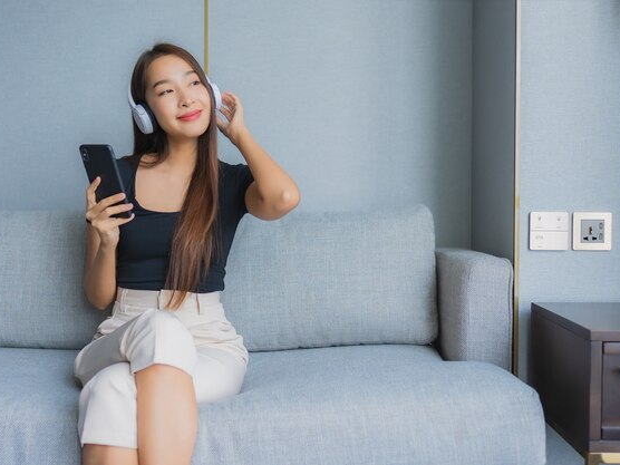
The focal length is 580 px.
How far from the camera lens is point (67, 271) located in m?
1.69

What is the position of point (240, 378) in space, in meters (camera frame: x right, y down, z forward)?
(-0.16, 0.33, 1.32)

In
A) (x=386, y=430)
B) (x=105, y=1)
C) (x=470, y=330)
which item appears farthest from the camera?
(x=105, y=1)

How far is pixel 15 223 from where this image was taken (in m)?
1.76

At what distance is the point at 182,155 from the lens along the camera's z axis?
1543mm

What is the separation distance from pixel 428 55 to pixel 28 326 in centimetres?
157

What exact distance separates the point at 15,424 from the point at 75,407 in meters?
0.12

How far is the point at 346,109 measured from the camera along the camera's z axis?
79.9 inches

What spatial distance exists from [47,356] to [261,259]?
25.8 inches

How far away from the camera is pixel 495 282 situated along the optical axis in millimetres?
1488

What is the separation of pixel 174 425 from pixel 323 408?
0.30 metres

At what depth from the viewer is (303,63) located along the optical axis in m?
2.02

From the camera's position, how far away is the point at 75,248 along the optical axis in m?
1.71

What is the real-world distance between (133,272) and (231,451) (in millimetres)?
540

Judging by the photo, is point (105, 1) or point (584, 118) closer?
point (584, 118)

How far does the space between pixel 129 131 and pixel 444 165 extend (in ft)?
3.65

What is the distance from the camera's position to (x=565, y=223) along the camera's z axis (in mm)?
1609

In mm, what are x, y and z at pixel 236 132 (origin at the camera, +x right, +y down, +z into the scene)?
(-182, -250, 1443)

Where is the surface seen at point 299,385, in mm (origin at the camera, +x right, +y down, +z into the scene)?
(-24, 339, 1289)

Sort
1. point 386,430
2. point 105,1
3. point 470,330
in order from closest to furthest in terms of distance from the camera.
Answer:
point 386,430 → point 470,330 → point 105,1

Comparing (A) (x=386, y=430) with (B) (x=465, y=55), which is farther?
(B) (x=465, y=55)

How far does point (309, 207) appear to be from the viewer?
79.8 inches

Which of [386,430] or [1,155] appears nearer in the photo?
[386,430]
